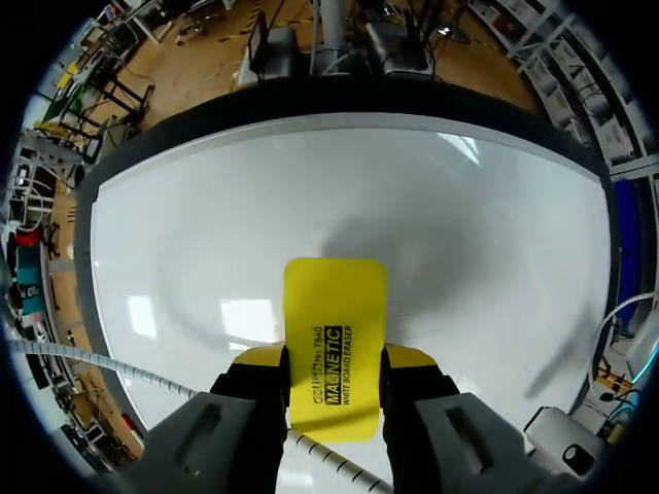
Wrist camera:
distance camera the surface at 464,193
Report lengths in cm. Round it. 15 cm
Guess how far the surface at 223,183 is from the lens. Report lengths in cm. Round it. 15 cm
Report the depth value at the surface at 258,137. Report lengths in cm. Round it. 15 cm
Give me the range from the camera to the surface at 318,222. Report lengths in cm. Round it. 15 cm
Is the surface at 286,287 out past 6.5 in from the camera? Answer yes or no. No
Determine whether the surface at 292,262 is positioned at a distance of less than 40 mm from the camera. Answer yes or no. No
